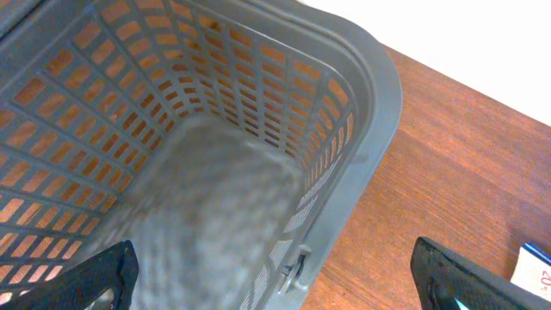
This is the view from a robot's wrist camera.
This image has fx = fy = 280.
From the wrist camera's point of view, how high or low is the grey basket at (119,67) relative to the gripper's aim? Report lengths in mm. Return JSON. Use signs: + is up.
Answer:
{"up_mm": 20}
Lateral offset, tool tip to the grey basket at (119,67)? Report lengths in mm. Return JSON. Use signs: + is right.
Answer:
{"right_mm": -191}
